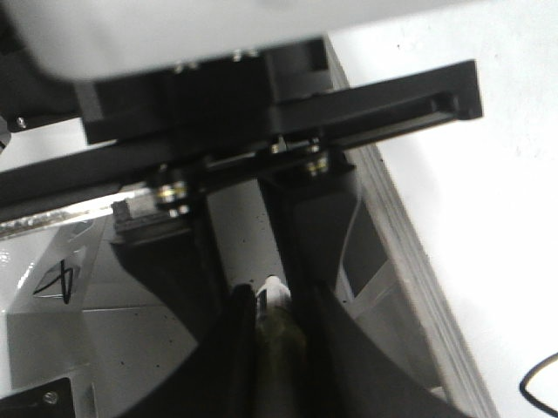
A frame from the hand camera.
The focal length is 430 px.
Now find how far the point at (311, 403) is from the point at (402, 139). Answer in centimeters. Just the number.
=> 20.3
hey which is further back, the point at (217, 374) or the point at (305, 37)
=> point at (217, 374)
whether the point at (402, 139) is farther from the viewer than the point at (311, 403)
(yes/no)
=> Yes.
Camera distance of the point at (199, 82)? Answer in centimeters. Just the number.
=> 9.0
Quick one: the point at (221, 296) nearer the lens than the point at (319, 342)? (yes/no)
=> No.
